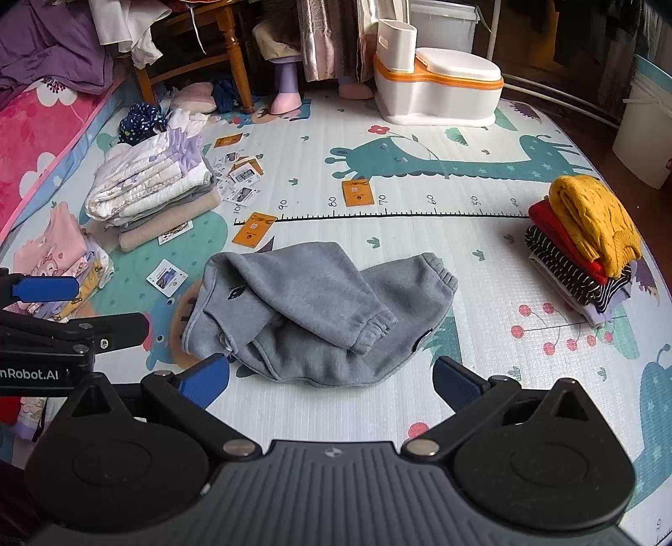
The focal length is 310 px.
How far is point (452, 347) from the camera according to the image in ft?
1.394

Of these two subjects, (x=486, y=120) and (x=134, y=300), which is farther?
(x=486, y=120)

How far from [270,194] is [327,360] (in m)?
0.410

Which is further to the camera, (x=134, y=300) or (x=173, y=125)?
(x=173, y=125)

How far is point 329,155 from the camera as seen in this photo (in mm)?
717

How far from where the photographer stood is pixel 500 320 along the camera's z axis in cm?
44.0

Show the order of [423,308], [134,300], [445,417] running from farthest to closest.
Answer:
[134,300]
[423,308]
[445,417]

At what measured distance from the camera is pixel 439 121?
2.575ft

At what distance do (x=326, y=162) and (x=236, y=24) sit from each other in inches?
25.38

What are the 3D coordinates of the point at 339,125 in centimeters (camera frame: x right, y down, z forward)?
(2.4, -43.9, 80.7)

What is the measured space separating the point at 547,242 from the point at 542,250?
0.023 m

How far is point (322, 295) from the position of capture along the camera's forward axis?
422 millimetres

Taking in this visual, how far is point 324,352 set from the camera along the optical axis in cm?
38.7

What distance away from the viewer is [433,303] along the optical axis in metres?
0.441

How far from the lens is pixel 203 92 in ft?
3.191

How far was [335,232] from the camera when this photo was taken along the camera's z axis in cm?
56.8

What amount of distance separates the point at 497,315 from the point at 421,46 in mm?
951

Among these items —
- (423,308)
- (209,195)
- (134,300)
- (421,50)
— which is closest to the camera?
(423,308)

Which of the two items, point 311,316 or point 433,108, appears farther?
point 433,108

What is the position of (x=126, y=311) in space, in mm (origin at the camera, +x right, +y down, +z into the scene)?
(-391, 57, 503)

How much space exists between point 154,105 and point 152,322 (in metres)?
0.836

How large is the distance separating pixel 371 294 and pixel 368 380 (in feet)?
0.426

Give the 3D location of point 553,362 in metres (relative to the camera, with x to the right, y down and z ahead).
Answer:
(0.351, 0.128, 0.387)
